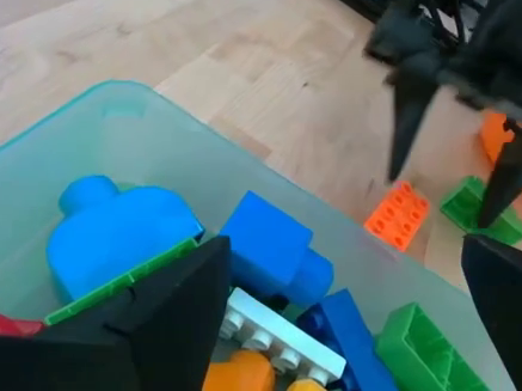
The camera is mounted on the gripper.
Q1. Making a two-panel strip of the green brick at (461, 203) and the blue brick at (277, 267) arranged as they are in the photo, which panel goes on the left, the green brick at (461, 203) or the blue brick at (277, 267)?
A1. the blue brick

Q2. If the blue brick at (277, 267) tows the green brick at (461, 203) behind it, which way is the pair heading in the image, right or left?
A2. left

